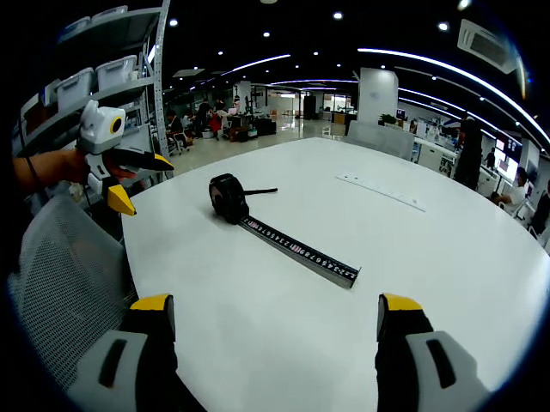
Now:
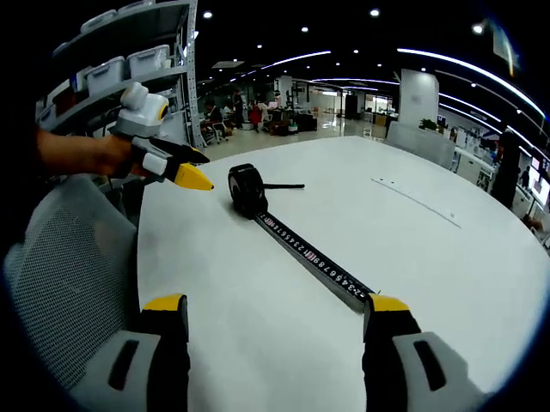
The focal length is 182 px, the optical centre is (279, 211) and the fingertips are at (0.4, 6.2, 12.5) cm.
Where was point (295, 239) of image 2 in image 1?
[279, 236]
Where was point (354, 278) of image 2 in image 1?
[337, 261]
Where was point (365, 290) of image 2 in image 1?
[348, 269]
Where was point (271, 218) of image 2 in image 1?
[255, 221]
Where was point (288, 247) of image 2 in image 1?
[274, 244]
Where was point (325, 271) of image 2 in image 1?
[311, 259]
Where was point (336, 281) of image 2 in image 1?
[323, 266]
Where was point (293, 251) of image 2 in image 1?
[280, 246]
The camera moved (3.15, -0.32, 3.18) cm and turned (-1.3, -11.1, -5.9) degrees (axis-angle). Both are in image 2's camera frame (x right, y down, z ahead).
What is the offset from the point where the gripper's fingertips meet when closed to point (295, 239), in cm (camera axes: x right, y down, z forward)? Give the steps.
In image 1: (279, 236)
Lens distortion: small
Without the rotation = (279, 236) rotated by (1.3, 11.1, 5.9) degrees = (312, 234)
Shift in x = 312 - 295 = 17 px
Pixels from centre = 312 - 279 = 33 px
Depth = (focal length × move right - pixels from centre × move ahead) / shift = (182 × 3.15 - 33 × 3.18) / 17 = (573.3 - 104.94) / 17 = 468.36 / 17 = 27.6 cm
Right of the camera = (x - centre x) × depth / focal length = (295 - 279) × 27.6 / 182 = 2.4 cm
Down from the camera = (y - centre y) × depth / focal length = (239 - 211) × 27.6 / 182 = 4.2 cm
Offset = (right, down, depth) - fingertips = (2.4, 4.2, 27.6) - (0.4, 6.2, 12.5) = (2.0, -2.0, 15.1) cm
If I closed now, would that point be between the fingertips? no
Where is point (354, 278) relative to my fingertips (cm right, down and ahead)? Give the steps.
In image 1: (337, 261)
Lens distortion: too large to triangulate
Estimated depth ≈ 19.4 cm
Right of the camera ≈ 9.0 cm
Down from the camera ≈ 8.0 cm
Offset = (right, down, depth) - fingertips = (9.0, 8.0, 19.4) - (0.4, 6.2, 12.5) = (8.6, 1.8, 6.9) cm
If I closed now, would that point be between the fingertips? no
